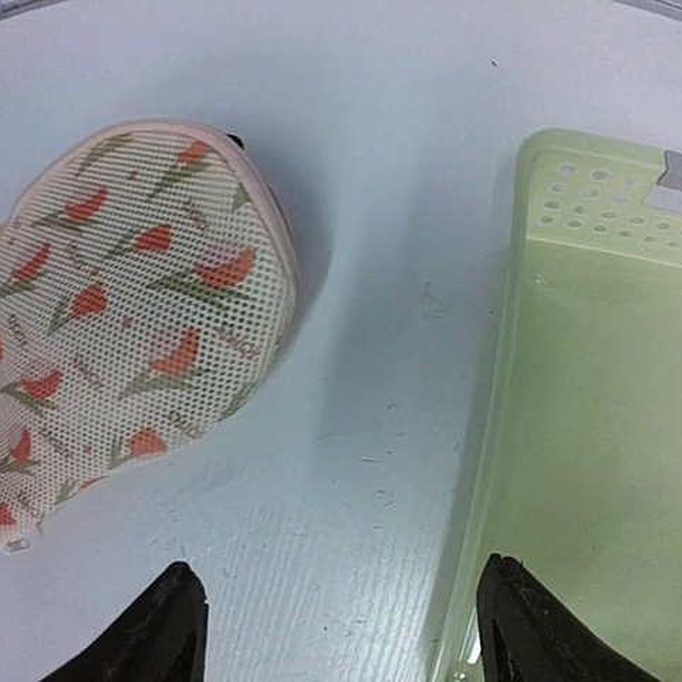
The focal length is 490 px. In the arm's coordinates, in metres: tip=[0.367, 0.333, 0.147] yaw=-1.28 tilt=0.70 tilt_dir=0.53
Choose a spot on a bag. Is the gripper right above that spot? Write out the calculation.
Bag: at (81, 327)
Spot straight below the gripper: (401, 505)
Gap right in the image ≈ -0.146 m
Gap up in the image ≈ 0.085 m
Image right, in the arm's axes = (cos(yaw), sin(yaw)) = (cos(-1.28), sin(-1.28)) = (0.287, -0.958)
Image up, in the arm's axes = (-sin(yaw), cos(yaw)) = (0.958, 0.287)
Move = gap right · image right + gap up · image up = -0.146 · (0.287, -0.958) + 0.085 · (0.958, 0.287) = (0.040, 0.164) m
Target = tip + move = (0.367, 0.333) + (0.040, 0.164) = (0.407, 0.497) m
Length of the move = √(0.040² + 0.164²) = 0.169 m
Lined up (within 0.02 m)? 0.169 ≥ 0.02, so no
